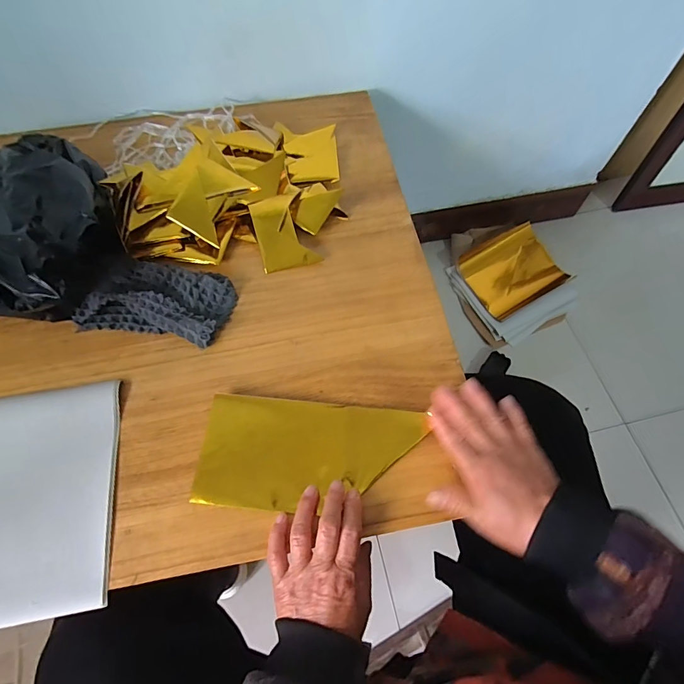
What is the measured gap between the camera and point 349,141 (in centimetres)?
59.8

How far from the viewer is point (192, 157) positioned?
50.4 centimetres

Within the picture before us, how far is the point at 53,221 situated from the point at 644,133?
1254mm

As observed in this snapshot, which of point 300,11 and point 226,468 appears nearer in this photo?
point 226,468

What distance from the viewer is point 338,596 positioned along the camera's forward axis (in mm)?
329

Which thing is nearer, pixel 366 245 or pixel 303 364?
pixel 303 364

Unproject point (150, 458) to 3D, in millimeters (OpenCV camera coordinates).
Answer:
(-194, 118, 400)

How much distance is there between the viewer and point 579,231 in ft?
3.98

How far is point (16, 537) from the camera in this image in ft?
1.23

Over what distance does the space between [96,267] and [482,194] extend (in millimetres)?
867

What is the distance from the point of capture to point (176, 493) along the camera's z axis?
386 mm

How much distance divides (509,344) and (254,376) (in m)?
0.71

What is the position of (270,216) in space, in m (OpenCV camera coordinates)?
(-0.091, -0.159, 0.499)

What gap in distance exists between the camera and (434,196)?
0.96 meters

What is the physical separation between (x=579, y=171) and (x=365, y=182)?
69.6 centimetres

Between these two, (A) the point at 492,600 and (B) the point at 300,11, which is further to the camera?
(B) the point at 300,11

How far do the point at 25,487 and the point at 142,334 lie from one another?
0.19 meters

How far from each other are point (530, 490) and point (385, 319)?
22.7 cm

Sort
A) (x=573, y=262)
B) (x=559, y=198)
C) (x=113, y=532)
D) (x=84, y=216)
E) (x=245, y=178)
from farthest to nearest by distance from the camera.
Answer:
(x=573, y=262), (x=559, y=198), (x=245, y=178), (x=84, y=216), (x=113, y=532)

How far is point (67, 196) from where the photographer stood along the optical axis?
468mm

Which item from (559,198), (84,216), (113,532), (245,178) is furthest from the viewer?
(559,198)

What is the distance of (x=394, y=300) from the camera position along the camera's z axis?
18.58 inches

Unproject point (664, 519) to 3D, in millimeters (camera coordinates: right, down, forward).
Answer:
(662, 365, 807)
